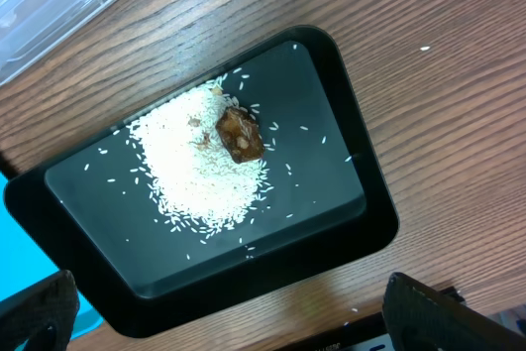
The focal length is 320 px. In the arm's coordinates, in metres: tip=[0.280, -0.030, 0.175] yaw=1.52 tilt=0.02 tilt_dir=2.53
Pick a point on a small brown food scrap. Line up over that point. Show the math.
Small brown food scrap: at (237, 127)
Going straight down, the gripper lands at: (228, 132)
Offset right in the image: about 0.006 m
Offset up in the image: about 0.003 m
Image right, in the arm's axes = (cos(yaw), sin(yaw)) = (cos(1.52), sin(1.52)) = (0.051, 0.999)
Image up, in the arm's axes = (-sin(yaw), cos(yaw)) = (-0.999, 0.051)
Move = offset right * image right + offset up * image up = 0.006 * (0.051, 0.999) + 0.003 * (-0.999, 0.051) = (-0.003, 0.006) m
Goal = tip + move = (0.280, -0.030) + (-0.003, 0.006) = (0.277, -0.024) m
Length of the move = sqrt((-0.003)^2 + 0.006^2) = 0.007 m
Lined up before the move (within 0.02 m)? 0.007 < 0.02, so yes
